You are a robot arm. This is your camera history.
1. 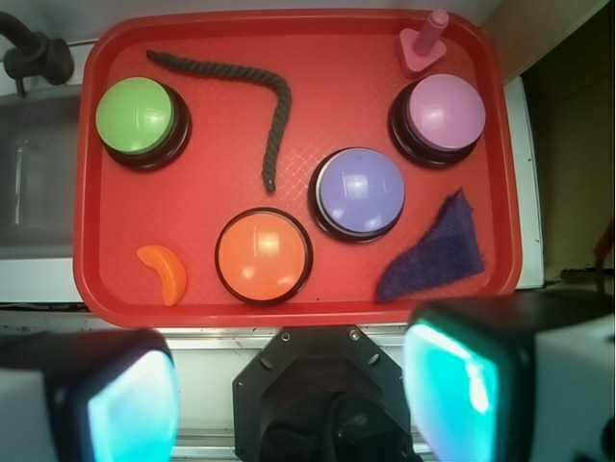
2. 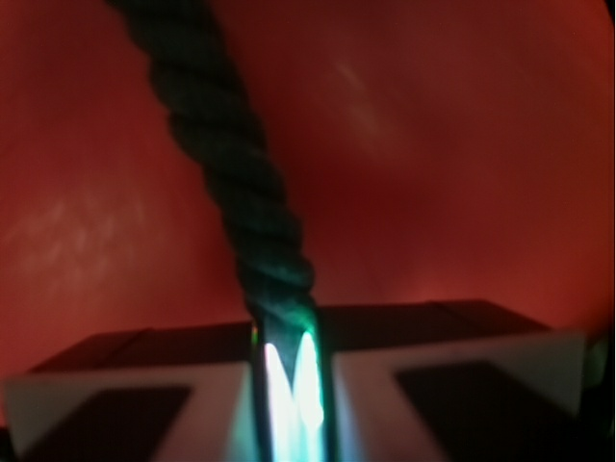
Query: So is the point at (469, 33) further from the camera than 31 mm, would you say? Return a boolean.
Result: true
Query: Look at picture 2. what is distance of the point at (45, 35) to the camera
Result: Around 60 mm.
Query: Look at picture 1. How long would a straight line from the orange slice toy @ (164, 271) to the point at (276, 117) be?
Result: Roughly 172 mm.
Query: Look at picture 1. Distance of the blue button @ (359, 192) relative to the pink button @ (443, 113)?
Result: ~98 mm
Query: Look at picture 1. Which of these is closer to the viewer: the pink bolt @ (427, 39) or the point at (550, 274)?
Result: Closer: the pink bolt @ (427, 39)
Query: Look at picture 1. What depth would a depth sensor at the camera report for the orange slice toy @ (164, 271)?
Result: Its depth is about 273 mm.
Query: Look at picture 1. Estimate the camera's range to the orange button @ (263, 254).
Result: Close to 252 mm.
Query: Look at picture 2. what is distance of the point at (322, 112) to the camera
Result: Estimated at 70 mm.
